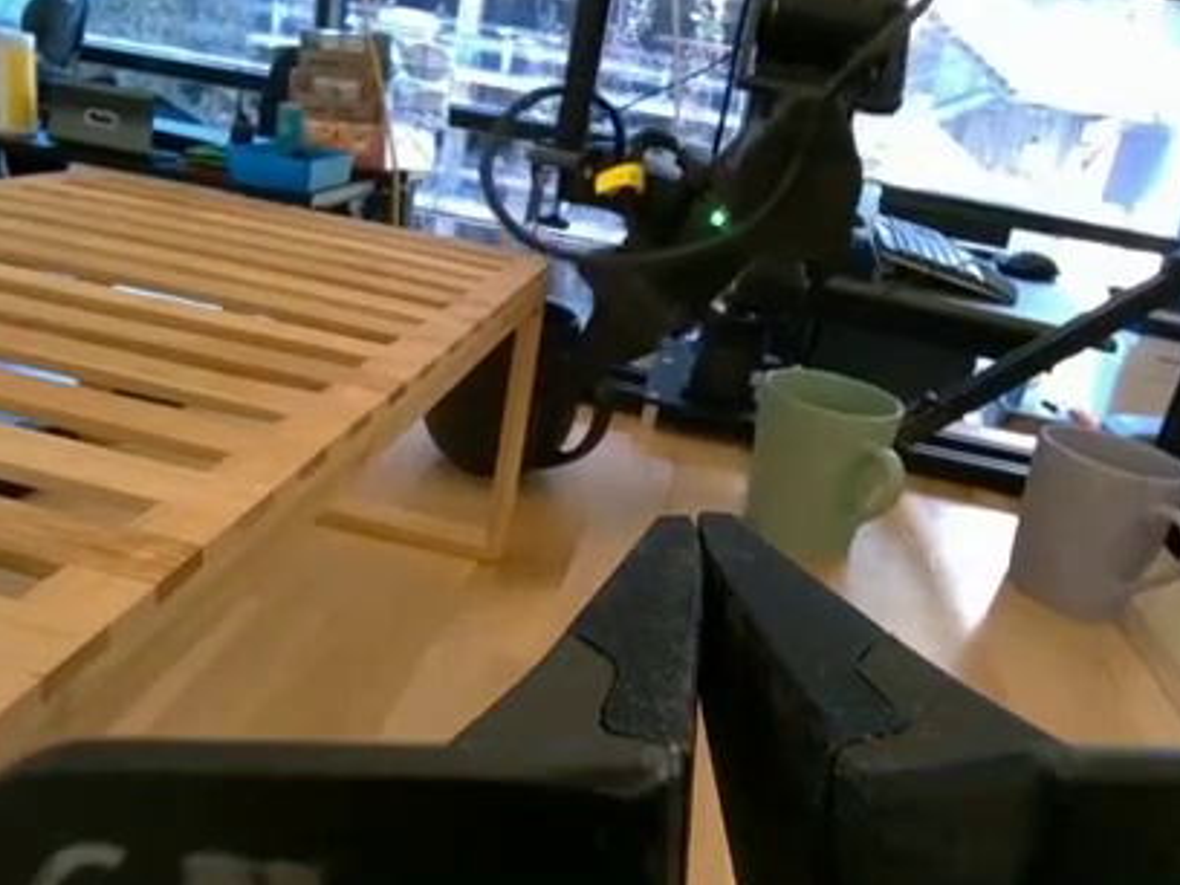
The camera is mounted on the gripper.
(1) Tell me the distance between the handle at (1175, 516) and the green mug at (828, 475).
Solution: Straight line: 20.1 centimeters.
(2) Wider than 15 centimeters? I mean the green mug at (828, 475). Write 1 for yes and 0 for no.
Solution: 0
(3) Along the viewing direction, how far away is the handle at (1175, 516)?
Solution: 54.6 centimeters from the camera.
